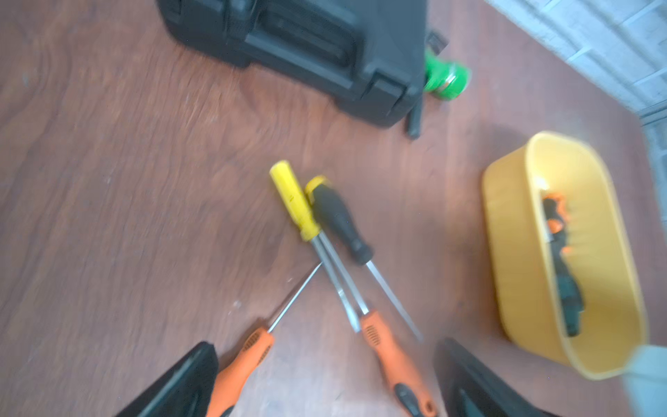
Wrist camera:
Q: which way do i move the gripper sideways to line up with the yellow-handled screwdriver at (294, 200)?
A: left
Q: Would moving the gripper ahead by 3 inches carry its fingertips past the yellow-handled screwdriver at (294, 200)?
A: nope
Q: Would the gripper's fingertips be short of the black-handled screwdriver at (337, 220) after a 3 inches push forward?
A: yep
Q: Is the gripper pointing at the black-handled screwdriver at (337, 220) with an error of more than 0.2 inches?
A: yep
